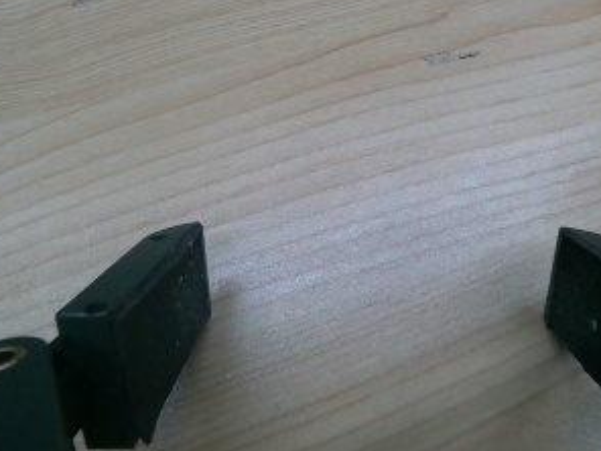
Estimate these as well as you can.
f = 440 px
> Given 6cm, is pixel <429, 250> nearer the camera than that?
no
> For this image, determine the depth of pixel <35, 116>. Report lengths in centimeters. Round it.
14cm
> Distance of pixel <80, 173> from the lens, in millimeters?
127mm
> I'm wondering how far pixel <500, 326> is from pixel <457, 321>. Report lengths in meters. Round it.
0.01m
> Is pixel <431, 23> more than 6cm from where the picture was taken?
yes
